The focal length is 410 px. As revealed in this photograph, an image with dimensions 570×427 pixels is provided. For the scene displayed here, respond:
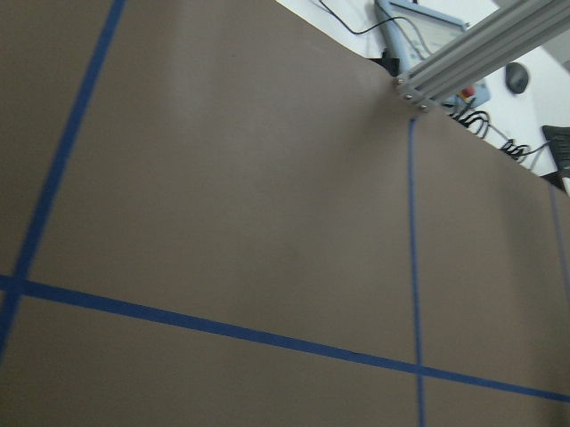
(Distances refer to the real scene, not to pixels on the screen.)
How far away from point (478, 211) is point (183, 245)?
1.559 ft

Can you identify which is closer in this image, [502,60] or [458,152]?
[502,60]

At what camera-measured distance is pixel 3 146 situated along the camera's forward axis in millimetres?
300

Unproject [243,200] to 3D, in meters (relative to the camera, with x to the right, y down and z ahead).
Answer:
(-0.041, -0.015, 0.402)

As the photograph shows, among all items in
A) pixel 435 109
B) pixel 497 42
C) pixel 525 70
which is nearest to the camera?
pixel 497 42

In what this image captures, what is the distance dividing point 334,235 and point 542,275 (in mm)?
448

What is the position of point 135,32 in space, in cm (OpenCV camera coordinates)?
(-14.0, -17.2, 38.8)

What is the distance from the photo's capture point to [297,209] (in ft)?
1.431

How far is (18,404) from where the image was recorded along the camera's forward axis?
0.263 metres

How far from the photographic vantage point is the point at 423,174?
580mm

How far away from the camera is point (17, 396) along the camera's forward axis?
10.40 inches

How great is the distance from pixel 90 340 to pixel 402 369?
0.320 m

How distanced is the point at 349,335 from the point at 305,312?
0.058 metres

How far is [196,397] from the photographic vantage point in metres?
0.325

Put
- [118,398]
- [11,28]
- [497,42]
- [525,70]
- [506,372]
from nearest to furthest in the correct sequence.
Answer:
[118,398]
[11,28]
[497,42]
[506,372]
[525,70]

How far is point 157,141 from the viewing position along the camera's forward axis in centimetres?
36.9

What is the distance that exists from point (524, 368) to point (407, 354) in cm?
23.9

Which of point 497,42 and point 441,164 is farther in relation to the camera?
point 441,164

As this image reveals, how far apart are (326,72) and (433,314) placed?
330mm

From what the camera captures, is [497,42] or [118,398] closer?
[118,398]

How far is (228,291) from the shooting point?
367mm

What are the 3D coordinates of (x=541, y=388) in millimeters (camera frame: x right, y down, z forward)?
(367, 248, 591)

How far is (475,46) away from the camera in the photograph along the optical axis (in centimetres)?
50.2
